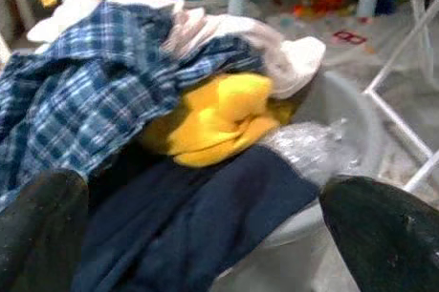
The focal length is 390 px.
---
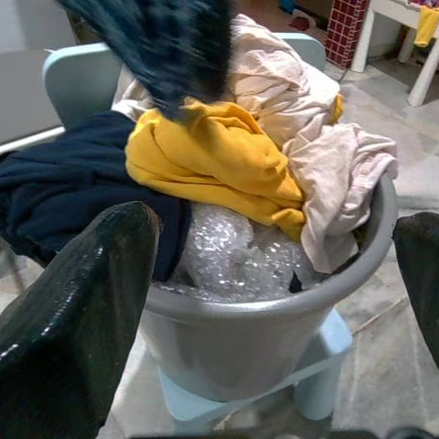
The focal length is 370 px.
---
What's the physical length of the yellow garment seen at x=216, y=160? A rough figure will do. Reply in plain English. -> At its longest, the yellow garment seen at x=216, y=160 measures roughly 155 mm.
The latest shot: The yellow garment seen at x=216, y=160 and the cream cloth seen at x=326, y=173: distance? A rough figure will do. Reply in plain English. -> The vector from the yellow garment seen at x=216, y=160 to the cream cloth seen at x=326, y=173 has a length of 128 mm.
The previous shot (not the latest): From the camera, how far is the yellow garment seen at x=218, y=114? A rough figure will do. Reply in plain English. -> The estimated depth of the yellow garment seen at x=218, y=114 from the camera is 334 mm.
